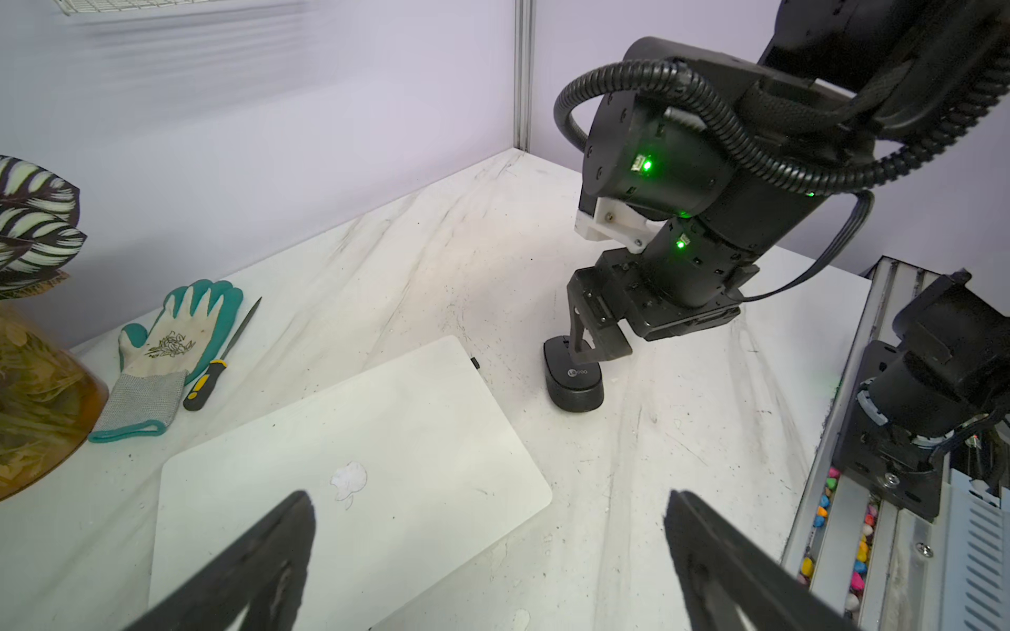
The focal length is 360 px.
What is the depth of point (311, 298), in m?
0.51
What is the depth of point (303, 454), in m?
0.34
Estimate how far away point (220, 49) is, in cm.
45.2
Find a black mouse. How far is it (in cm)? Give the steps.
Position in the image: (573, 379)
Endpoints: (545, 377), (600, 370)
Apparent span = √((600 − 545)² + (377 − 370)²) = 55 px
Physical span ≈ 5.8 cm
Distance from the camera = focal length × physical span ÷ apparent span = 360 × 5.8 ÷ 55 = 38.0 cm
